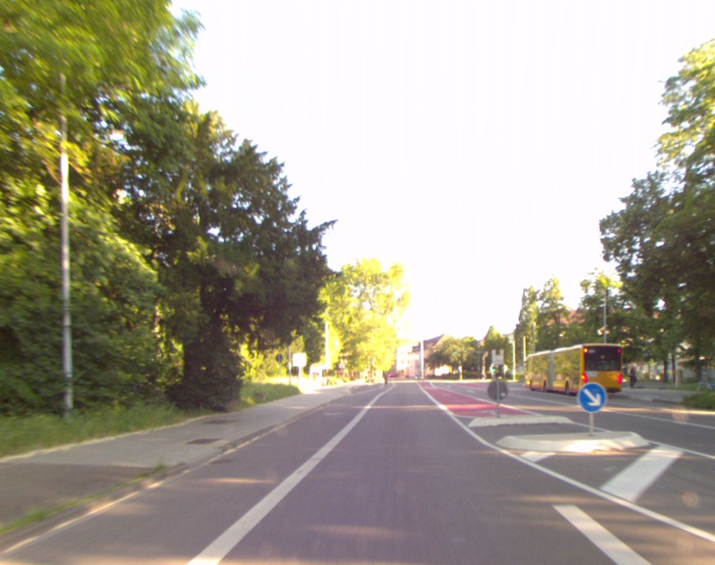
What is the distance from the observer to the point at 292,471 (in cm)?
1007

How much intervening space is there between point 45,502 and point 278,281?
1287 centimetres

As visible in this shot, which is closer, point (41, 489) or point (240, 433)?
point (41, 489)

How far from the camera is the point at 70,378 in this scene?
45.1 ft

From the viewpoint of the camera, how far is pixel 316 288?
24107mm

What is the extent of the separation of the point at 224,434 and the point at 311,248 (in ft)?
29.1

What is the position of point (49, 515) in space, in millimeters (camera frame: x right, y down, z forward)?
(-3706, 2824, 6867)

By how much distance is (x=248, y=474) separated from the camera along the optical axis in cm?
1002

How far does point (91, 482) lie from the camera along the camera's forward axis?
8.81m

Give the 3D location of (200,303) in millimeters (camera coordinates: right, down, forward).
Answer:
(-5001, 787, 19203)

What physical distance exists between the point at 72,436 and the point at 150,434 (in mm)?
2689

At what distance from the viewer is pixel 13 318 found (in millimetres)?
12251

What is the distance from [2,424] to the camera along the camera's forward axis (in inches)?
478

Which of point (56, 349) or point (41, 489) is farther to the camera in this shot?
point (56, 349)

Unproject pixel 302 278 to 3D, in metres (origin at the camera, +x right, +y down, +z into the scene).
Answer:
(-1.92, -0.04, 21.71)

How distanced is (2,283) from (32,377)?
207 centimetres

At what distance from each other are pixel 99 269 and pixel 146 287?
1.64 meters

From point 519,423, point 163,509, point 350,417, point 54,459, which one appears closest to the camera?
point 163,509

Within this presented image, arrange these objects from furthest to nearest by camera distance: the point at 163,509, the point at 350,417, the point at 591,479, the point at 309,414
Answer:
1. the point at 309,414
2. the point at 350,417
3. the point at 591,479
4. the point at 163,509

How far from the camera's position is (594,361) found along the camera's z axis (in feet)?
112

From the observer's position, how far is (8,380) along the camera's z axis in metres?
12.9

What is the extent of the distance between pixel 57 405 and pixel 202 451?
3903 mm

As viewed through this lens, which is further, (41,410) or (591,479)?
(41,410)
